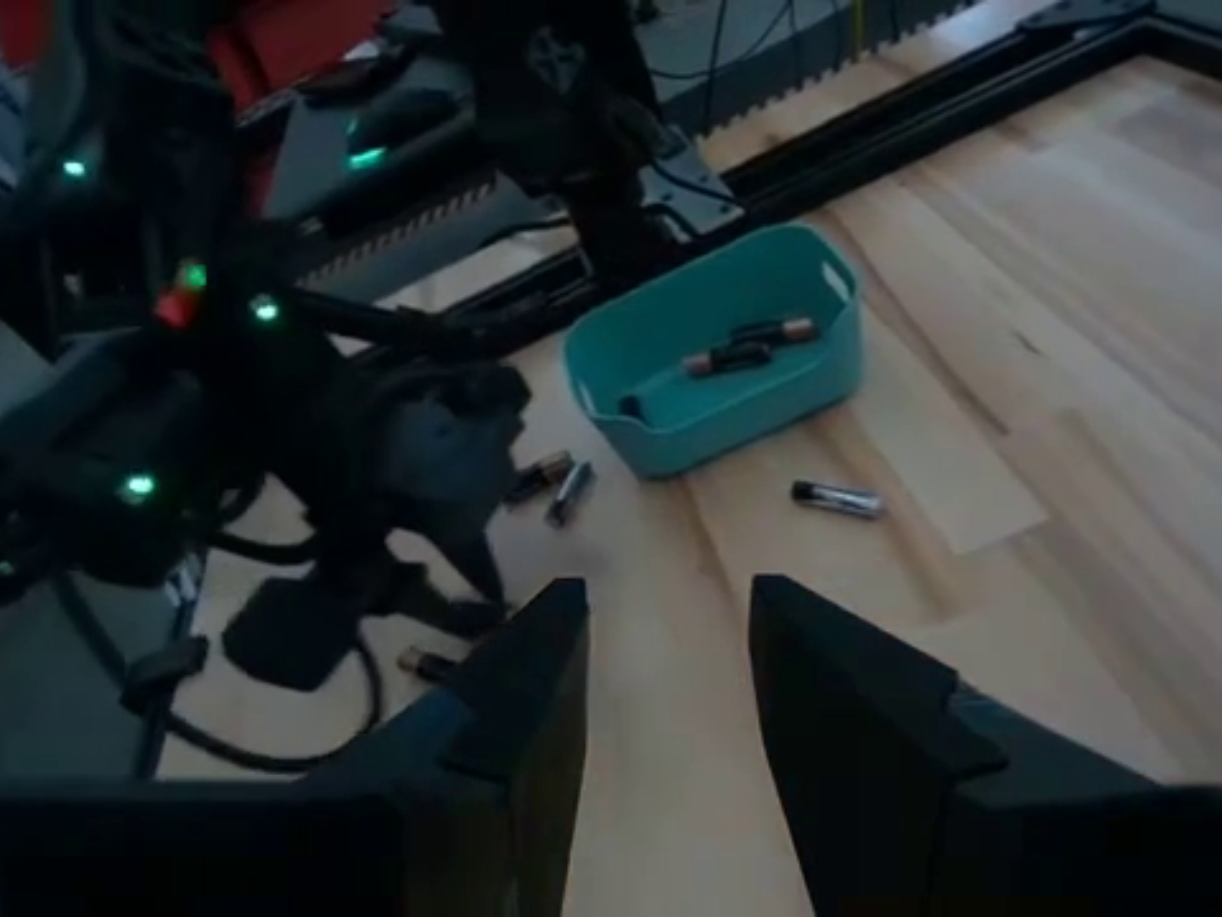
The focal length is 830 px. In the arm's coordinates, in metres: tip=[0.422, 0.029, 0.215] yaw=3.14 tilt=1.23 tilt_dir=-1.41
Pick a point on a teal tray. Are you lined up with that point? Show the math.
Teal tray: at (780, 276)
Spot straight below the gripper: below the image
Gap right in the image ≈ 0.031 m
Gap up in the image ≈ 0.360 m
Image right, in the arm's axes = (cos(yaw), sin(yaw)) = (cos(3.14), sin(3.14)) = (-1.000, 0.002)
Image up, in the arm's axes = (-sin(yaw), cos(yaw)) = (-0.002, -1.000)
Move = gap right * image right + gap up * image up = 0.031 * (-1.000, 0.002) + 0.360 * (-0.002, -1.000) = (-0.032, -0.360) m
Target = tip + move = (0.422, 0.029) + (-0.032, -0.360) = (0.390, -0.331) m
Length of the move = sqrt((-0.032)^2 + (-0.360)^2) = 0.361 m
Lined up (within 0.02 m)? 0.361 >= 0.02, so no
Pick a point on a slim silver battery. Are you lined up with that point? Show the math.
Slim silver battery: at (854, 500)
Spot straight below the gripper: below the image
Gap right in the image ≈ 0.030 m
Gap up in the image ≈ 0.203 m
Image right, in the arm's axes = (cos(yaw), sin(yaw)) = (cos(3.14), sin(3.14)) = (-1.000, 0.002)
Image up, in the arm's axes = (-sin(yaw), cos(yaw)) = (-0.002, -1.000)
Move = gap right * image right + gap up * image up = 0.030 * (-1.000, 0.002) + 0.203 * (-0.002, -1.000) = (-0.030, -0.203) m
Target = tip + move = (0.422, 0.029) + (-0.030, -0.203) = (0.392, -0.174) m
Length of the move = sqrt((-0.030)^2 + (-0.203)^2) = 0.205 m
Lined up (within 0.02 m)? 0.205 >= 0.02, so no
